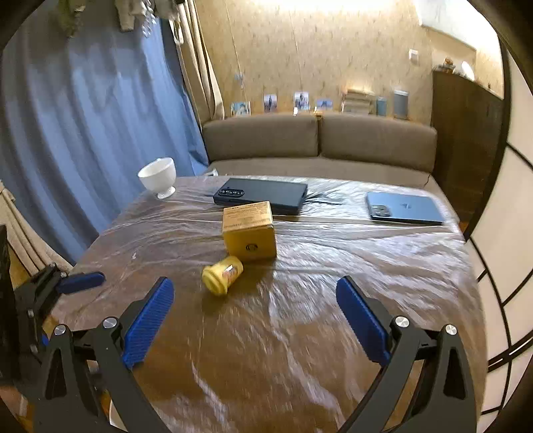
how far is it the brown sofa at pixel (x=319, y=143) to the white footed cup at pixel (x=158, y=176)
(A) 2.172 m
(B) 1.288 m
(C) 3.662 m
B
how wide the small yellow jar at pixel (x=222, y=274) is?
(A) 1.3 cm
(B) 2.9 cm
B
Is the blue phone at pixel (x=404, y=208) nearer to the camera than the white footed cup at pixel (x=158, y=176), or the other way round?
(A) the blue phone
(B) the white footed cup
A
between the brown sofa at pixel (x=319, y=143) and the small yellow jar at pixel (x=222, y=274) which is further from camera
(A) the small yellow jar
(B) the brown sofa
B
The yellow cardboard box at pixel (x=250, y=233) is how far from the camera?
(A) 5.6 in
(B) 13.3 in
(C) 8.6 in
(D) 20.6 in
C
